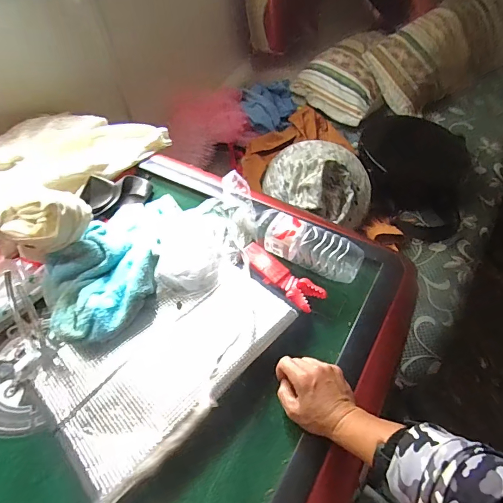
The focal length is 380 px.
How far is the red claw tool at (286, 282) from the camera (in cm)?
61.2
